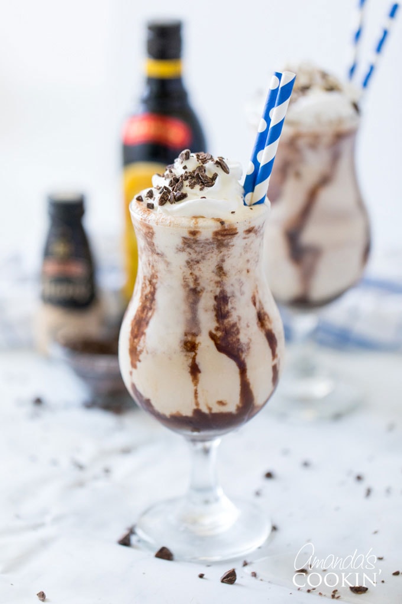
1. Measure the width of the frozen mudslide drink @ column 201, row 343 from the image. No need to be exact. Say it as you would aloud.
nine centimetres
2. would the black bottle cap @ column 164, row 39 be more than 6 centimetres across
no
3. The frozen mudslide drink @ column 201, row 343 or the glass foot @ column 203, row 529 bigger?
the frozen mudslide drink
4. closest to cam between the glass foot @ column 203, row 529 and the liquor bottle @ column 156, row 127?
the glass foot
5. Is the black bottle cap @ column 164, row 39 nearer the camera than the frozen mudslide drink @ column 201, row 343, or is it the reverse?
the frozen mudslide drink
